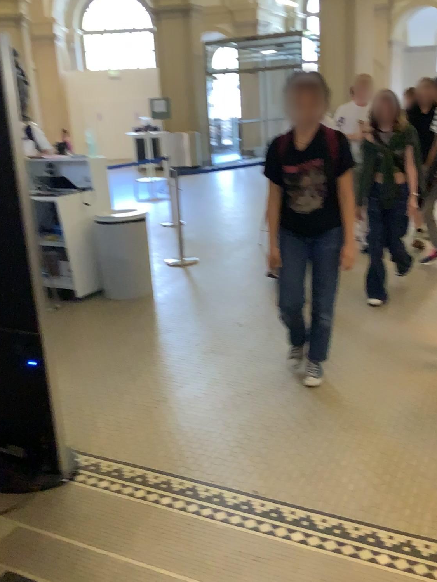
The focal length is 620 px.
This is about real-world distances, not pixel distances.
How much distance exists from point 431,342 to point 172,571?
2486 mm

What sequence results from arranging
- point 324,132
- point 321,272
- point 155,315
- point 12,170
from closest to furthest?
point 12,170 < point 324,132 < point 321,272 < point 155,315

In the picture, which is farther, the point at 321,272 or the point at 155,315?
the point at 155,315

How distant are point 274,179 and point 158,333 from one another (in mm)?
1618

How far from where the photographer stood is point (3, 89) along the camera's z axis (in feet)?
7.60

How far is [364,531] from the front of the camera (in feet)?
7.43

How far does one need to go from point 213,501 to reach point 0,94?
5.84 ft

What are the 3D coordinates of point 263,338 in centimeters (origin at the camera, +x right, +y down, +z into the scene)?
(30, 33, 419)

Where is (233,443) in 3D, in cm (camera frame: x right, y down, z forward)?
(7, 72, 291)

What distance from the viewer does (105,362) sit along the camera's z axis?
3.92m

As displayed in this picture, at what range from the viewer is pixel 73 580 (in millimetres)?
2124

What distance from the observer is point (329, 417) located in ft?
10.1

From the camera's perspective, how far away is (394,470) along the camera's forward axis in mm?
2616

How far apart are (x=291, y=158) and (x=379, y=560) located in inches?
75.1

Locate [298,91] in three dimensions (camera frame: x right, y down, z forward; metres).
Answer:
(0.39, -0.98, 3.03)

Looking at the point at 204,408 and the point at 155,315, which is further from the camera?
the point at 155,315

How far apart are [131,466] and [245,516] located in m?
0.62

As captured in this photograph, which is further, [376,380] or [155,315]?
[155,315]

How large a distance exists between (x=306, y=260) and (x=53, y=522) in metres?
1.79

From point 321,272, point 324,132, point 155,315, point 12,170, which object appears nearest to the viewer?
point 12,170

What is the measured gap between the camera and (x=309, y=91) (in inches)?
118

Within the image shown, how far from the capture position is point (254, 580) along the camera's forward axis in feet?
6.79

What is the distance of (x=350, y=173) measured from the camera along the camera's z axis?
353 centimetres
